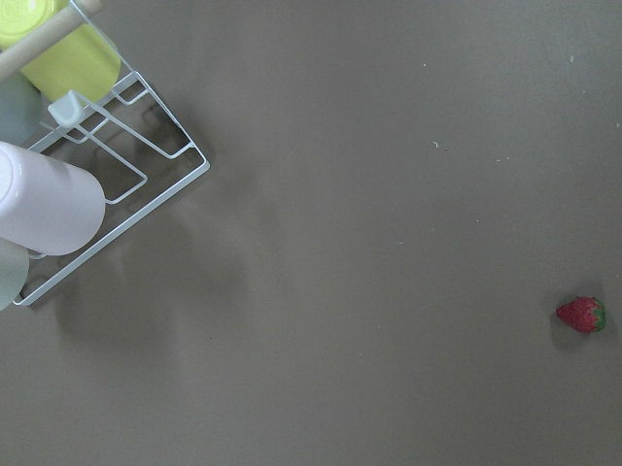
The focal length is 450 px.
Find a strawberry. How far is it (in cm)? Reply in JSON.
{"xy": [584, 313], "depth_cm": 37.6}
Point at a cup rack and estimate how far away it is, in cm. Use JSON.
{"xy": [118, 143], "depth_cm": 46.7}
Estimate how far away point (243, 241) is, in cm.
43.7
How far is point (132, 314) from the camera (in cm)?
43.0
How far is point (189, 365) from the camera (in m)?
0.417
